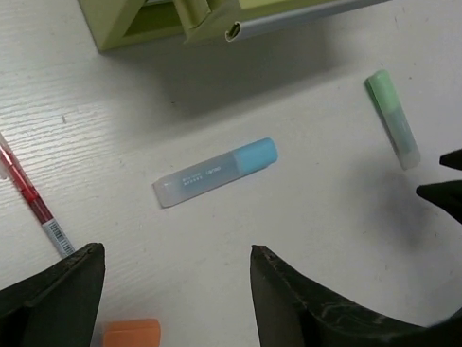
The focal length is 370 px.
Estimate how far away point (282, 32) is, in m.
0.37
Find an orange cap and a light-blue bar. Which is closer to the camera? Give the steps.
Orange cap: pixel (130, 336), depth ≈ 27.2 cm
Light-blue bar: pixel (217, 173), depth ≈ 30.9 cm
Comparison: 27.2 < 30.9
Answer: orange cap
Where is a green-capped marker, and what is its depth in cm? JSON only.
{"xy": [393, 118], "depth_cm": 41.5}
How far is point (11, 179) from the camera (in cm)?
25.3
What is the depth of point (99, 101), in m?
0.28
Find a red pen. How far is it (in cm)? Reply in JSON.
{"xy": [21, 184], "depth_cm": 25.1}
